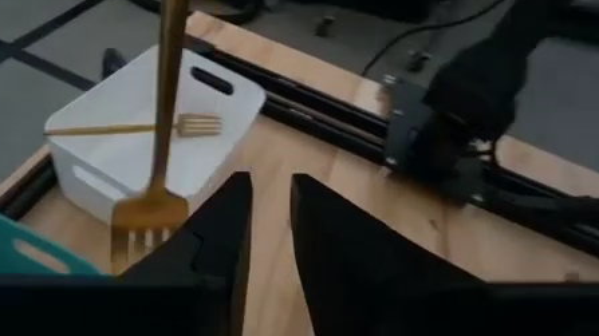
(1) For the next grasp on the white bin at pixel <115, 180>, shift left or shift right? Answer in a sentence.
Solution: That's left.
(2) For the next grasp on the gold fork at pixel <196, 125>, shift left or shift right? Answer in a sentence.
Solution: That's left.
(3) Along the approach axis only, how far from the fingertips to the gold fork at pixel <196, 125>? Use centimetres. Answer in a sentence.
Solution: I'd say 37.3 cm.
